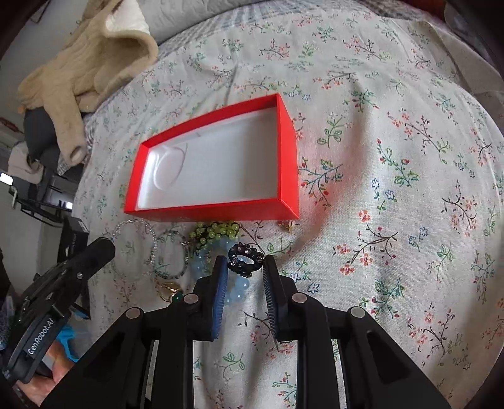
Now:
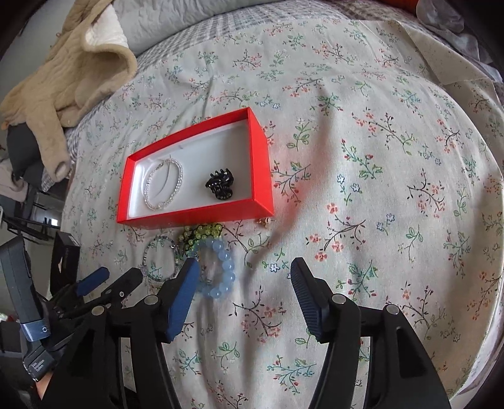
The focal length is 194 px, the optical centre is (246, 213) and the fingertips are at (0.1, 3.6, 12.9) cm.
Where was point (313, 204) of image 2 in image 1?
[345, 209]
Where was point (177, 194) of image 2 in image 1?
[192, 186]
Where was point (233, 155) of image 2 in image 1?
[257, 147]
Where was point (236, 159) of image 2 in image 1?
[260, 151]
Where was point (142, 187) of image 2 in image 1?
[155, 176]
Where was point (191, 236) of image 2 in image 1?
[204, 234]
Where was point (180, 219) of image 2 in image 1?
[193, 214]
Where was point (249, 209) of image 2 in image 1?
[271, 209]
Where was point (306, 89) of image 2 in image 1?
[339, 83]
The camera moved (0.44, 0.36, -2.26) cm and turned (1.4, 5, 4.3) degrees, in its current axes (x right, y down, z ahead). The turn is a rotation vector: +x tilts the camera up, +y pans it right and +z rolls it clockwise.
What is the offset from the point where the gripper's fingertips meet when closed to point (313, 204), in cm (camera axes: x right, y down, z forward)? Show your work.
Same point in image 1: (345, 209)
Lens distortion: too large to triangulate
Estimated depth ≈ 17.0 cm
Right of the camera ≈ 6.1 cm
Down from the camera ≈ -0.8 cm
Offset = (right, down, depth) - fingertips = (6.1, -0.8, 17.0) - (0.1, 3.6, 12.9) = (6.0, -4.4, 4.1) cm
Between the fingers? no
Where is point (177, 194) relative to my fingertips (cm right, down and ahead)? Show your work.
Same point in image 1: (192, 186)
Lens distortion: small
Without the rotation = (192, 186) rotated by (-1.4, -5, -4.3) degrees = (172, 195)
Parallax in x = 172 - 177 = -5 px, too small to triangulate
Estimated depth ≈ 19.7 cm
Right of the camera ≈ -7.3 cm
Down from the camera ≈ -2.0 cm
Offset = (right, down, depth) - fingertips = (-7.3, -2.0, 19.7) - (0.1, 3.6, 12.9) = (-7.4, -5.6, 6.8) cm
Between the fingers? no
